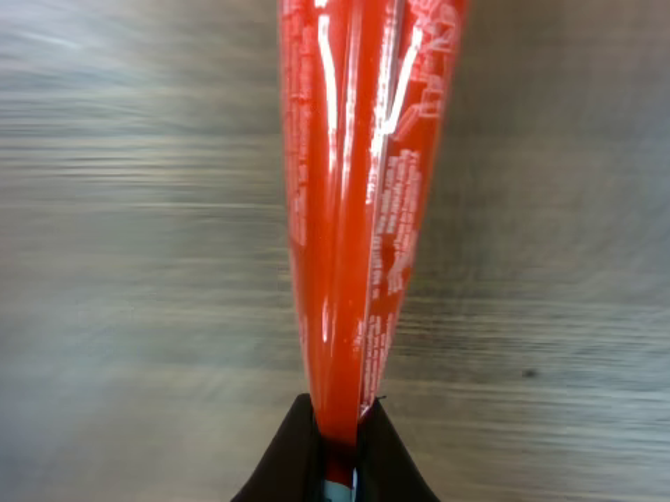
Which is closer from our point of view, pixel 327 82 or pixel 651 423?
pixel 327 82

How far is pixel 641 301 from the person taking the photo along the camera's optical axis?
11.0 cm

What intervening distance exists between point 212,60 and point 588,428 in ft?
0.446

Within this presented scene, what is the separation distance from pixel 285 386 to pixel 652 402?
0.100 metres

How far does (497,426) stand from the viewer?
126 mm

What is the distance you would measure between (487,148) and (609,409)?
8.0cm

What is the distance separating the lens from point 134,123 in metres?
0.106

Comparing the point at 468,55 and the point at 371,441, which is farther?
the point at 468,55

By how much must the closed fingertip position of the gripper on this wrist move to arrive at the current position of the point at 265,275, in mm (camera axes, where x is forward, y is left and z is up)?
(22, 18, 28)

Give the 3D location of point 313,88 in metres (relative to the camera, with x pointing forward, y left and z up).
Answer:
(0.068, 0.003, 0.024)

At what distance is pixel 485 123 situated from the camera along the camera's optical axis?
0.327 feet

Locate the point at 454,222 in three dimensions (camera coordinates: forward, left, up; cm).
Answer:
(10.8, -2.9, 0.7)

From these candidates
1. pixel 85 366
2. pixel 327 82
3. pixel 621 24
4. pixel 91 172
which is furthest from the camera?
pixel 85 366

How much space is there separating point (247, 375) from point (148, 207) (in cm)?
5.3

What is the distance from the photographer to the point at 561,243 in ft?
0.352

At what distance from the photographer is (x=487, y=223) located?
0.107 m

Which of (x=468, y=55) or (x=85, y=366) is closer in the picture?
(x=468, y=55)

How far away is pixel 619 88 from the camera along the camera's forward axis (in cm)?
9.5

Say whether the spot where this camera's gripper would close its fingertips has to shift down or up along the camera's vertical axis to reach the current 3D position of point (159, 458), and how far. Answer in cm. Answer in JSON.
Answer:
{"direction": "down", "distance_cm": 3.0}

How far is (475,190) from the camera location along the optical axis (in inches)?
4.13

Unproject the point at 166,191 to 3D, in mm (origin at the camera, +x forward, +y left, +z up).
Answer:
(111, 41, 15)

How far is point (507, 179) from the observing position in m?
0.103

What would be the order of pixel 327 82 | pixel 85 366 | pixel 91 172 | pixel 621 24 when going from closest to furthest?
1. pixel 327 82
2. pixel 621 24
3. pixel 91 172
4. pixel 85 366

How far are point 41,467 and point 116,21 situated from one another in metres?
0.138

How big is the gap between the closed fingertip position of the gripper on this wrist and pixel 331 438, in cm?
1.9

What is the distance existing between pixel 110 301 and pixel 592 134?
0.126 metres

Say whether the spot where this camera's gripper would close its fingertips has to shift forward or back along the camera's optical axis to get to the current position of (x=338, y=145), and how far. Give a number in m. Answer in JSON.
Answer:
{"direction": "back", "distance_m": 0.027}
